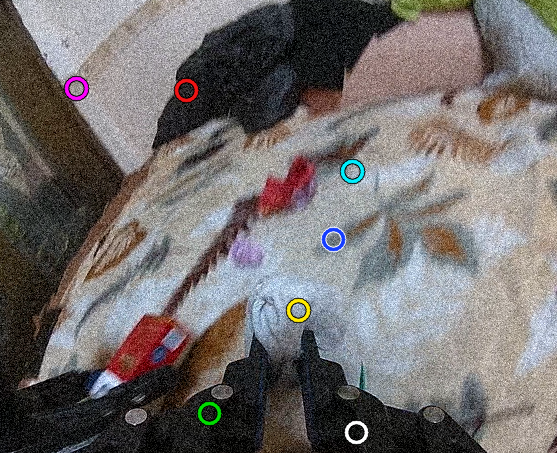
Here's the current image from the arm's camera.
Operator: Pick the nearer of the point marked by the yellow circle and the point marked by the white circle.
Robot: point marked by the white circle
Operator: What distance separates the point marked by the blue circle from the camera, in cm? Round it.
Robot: 27
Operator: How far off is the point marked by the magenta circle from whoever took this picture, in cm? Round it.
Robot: 89
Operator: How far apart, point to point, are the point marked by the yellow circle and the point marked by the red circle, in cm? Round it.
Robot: 76
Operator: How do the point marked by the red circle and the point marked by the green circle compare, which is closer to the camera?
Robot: point marked by the green circle
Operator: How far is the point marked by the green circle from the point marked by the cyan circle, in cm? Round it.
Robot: 32
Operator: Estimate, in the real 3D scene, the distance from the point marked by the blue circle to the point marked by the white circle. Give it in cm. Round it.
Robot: 22
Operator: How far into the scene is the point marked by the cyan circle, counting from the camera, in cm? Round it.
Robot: 34
